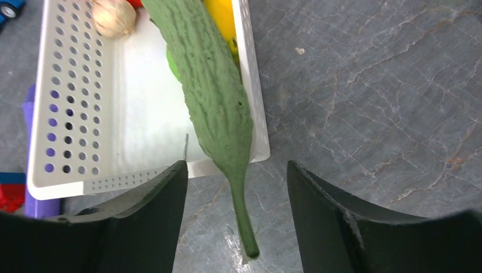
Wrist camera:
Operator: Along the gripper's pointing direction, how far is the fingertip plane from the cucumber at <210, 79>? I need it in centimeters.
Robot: ~3.4 centimeters
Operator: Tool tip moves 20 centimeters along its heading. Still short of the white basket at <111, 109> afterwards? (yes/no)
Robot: no
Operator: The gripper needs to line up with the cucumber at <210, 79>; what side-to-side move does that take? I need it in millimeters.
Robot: left: 16 millimeters
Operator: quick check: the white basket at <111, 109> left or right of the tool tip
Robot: left
